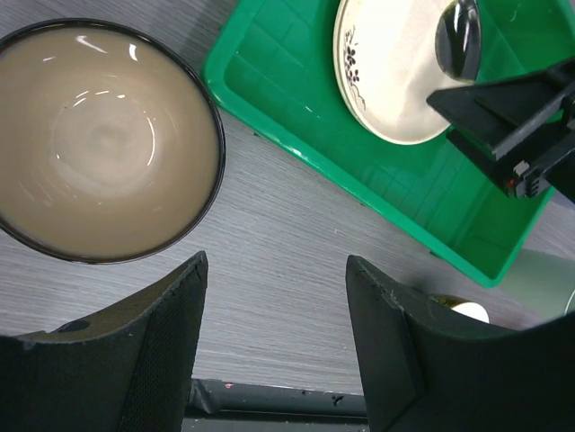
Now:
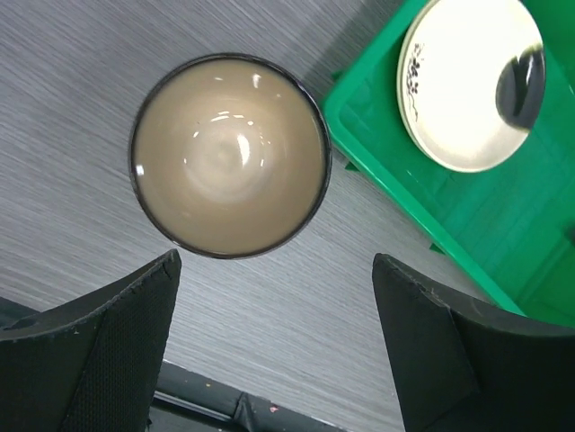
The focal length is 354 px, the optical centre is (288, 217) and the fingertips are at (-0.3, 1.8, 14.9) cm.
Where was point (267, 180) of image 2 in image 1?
[165, 162]
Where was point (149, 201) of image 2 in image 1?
[8, 211]
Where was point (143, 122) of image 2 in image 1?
out of view
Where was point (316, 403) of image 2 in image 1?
[270, 372]
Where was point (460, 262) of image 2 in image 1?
[389, 217]
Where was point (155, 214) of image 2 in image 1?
[18, 224]
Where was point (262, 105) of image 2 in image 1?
[139, 79]
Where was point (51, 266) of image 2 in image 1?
out of view
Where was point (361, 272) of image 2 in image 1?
[294, 239]
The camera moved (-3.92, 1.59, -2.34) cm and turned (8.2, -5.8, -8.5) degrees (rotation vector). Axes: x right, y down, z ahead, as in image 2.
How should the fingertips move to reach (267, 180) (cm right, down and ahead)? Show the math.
In image 1: (165, 162)
Lens distortion: small
With the camera's turn undone = (165, 162) rotated by (-8.2, 5.8, 8.5) degrees = (211, 200)
Disparity in x = 211 - 267 = -56 px
Pixels from centre = 211 - 288 = -77 px
Depth = (focal length * move right - pixels from centre * move ahead) / disparity = (354 * (-3.92) - (-77) * (-2.34)) / (-56) = (-1387.68 - 180.18) / (-56) = -1567.86 / (-56) = 28.0 cm
Right of the camera = (x - centre x) * depth / focal length = (267 - 288) * 28.0 / 354 = -1.7 cm
Down from the camera = (y - centre y) * depth / focal length = (180 - 217) * 28.0 / 354 = -2.9 cm
Offset = (right, down, depth) - fingertips = (-1.7, -2.9, 28.0) - (-0.3, 1.8, 14.9) = (-1.4, -4.7, 13.1) cm
Between the fingers? no
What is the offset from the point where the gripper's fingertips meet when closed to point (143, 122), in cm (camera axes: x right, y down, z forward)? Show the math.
In image 1: out of view, so can't triangulate
Depth by eye ~ 19.4 cm
Right of the camera = (x - centre x) * depth / focal length = (143 - 288) * 19.4 / 354 = -7.9 cm
Down from the camera = (y - centre y) * depth / focal length = (122 - 217) * 19.4 / 354 = -5.2 cm
Offset = (right, down, depth) - fingertips = (-7.9, -5.2, 19.4) - (-0.3, 1.8, 14.9) = (-7.6, -7.0, 4.5) cm
Between the fingers? no
